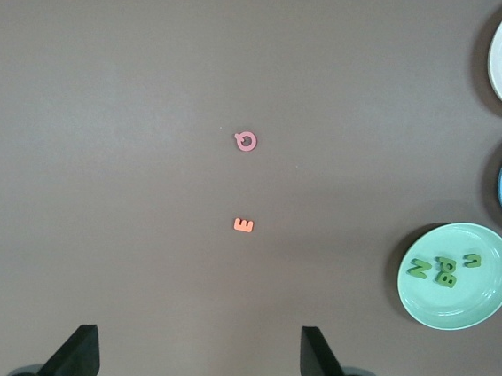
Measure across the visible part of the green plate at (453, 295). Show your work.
Physical size ≈ 19.3 cm
Edge pixels: (449, 224), (449, 329)
Apparent size = 329 - 224 = 105 px
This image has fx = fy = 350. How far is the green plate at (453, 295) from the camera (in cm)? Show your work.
Depth = focal length × physical size / apparent size = 350 × 19.3 / 105 = 64.3 cm
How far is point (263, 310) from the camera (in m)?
0.652
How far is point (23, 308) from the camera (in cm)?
67.2
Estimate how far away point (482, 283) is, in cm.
61.8
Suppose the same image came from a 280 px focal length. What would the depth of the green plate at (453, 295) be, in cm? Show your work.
Depth = focal length × physical size / apparent size = 280 × 19.3 / 105 = 51.5 cm
